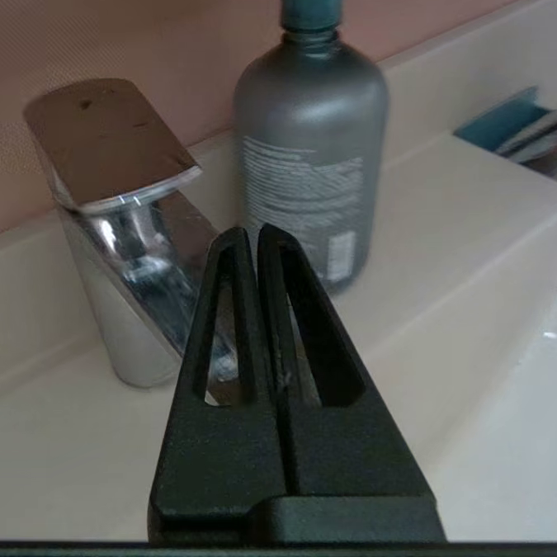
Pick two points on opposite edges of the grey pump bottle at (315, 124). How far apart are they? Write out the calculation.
Physical span ≈ 7.3 cm
Edge pixels: (234, 114), (385, 134)
Span in pixels = sqrt((385 - 234)^2 + (134 - 114)^2) = 152 px
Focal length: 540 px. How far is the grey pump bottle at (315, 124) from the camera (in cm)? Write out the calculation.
Distance from the camera = focal length * physical span / span in pixels = 540 * 7.3 / 152 = 25.9 cm
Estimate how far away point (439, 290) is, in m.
0.319
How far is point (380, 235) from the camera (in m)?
0.357
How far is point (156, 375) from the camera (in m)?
0.301
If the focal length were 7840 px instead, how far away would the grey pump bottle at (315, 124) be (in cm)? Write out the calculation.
Distance from the camera = focal length * physical span / span in pixels = 7840 * 7.3 / 152 = 376.5 cm
